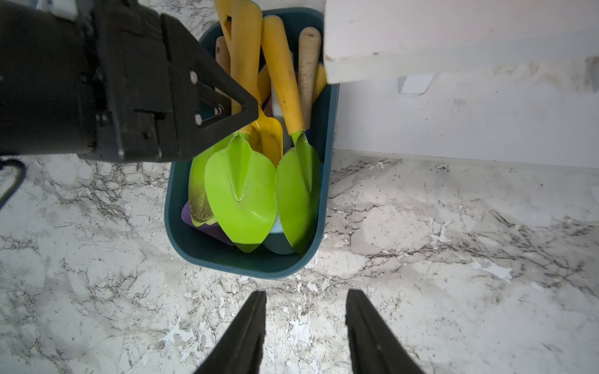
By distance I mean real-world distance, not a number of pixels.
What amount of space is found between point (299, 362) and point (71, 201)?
411 millimetres

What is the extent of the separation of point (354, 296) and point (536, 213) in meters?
0.226

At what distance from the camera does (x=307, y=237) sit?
0.200 meters

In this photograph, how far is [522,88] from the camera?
0.199m

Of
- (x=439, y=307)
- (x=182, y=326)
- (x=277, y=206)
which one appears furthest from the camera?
(x=182, y=326)

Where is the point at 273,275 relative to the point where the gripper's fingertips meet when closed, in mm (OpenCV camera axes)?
(-23, 19, 81)

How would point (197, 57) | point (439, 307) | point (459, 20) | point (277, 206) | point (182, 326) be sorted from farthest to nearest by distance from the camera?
point (182, 326)
point (439, 307)
point (277, 206)
point (197, 57)
point (459, 20)

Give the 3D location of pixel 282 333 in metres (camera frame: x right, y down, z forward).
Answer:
(-0.020, 0.155, 0.235)

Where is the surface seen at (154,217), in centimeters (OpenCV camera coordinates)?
(-20.3, 4.1, 29.3)

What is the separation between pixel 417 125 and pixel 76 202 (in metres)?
0.496

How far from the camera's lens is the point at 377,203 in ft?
0.752

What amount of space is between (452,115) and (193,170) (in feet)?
0.866

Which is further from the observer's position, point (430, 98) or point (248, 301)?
point (430, 98)

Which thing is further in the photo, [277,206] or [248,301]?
[277,206]

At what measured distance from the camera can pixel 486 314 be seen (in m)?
0.195

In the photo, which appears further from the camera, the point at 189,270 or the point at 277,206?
the point at 189,270

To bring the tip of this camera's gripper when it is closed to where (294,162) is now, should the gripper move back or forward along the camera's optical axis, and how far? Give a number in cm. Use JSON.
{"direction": "forward", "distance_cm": 9.1}

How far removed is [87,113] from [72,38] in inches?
0.95

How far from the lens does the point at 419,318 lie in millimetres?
207

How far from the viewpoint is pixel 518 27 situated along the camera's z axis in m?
0.073

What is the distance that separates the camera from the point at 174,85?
0.321 ft

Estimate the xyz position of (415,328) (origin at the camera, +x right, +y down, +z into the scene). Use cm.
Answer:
(11.3, 13.2, 20.7)

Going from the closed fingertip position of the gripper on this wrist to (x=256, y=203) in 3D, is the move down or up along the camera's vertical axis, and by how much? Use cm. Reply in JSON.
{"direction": "up", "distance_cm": 3.7}

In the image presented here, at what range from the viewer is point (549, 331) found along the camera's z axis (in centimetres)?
18.4

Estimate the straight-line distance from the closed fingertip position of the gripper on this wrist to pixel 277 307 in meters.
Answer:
0.167

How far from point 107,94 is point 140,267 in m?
0.288

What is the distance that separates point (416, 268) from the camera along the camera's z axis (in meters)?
0.213
